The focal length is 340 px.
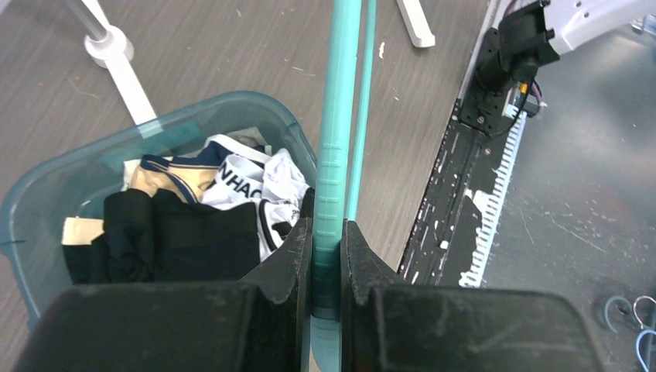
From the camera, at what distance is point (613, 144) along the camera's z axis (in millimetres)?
599

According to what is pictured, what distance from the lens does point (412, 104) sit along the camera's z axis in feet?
1.850

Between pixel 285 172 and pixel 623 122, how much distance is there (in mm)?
636

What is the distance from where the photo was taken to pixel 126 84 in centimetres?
48.5

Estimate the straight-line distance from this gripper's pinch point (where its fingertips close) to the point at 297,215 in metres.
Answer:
0.282

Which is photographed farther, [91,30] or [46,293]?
[91,30]

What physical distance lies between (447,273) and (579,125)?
1.230ft

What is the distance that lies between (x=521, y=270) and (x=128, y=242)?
0.558 m

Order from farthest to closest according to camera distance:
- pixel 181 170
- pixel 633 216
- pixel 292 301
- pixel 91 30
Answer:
pixel 633 216
pixel 91 30
pixel 181 170
pixel 292 301

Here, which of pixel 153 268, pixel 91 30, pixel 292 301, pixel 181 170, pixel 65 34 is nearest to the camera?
pixel 292 301

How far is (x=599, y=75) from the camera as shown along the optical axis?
0.626 m

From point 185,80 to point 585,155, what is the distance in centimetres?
69.2

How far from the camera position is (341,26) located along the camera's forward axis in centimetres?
11.1

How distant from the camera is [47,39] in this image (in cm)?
50.1

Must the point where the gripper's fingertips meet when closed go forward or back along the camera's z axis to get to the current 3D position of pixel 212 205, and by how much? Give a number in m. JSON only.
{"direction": "forward", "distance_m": 0.262}

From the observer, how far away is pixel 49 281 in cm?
39.1

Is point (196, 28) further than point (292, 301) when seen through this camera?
Yes

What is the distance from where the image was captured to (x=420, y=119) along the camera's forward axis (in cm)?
56.0

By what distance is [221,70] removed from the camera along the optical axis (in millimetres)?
530

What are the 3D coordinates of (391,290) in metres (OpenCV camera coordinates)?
(0.008, 0.012, 0.040)

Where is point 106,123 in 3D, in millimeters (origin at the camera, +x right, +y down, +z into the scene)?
(-327, -95, 490)

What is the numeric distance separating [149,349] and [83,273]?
19.47 inches

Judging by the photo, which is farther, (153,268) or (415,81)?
(415,81)

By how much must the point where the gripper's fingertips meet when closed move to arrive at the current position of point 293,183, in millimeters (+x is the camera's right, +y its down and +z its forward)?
(-42, -24, 288)

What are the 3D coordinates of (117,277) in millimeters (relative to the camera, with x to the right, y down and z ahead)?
(-237, 100, 374)

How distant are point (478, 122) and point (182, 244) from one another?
49.2 cm

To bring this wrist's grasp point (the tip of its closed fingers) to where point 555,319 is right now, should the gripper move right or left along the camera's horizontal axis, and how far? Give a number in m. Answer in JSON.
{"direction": "right", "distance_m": 0.025}
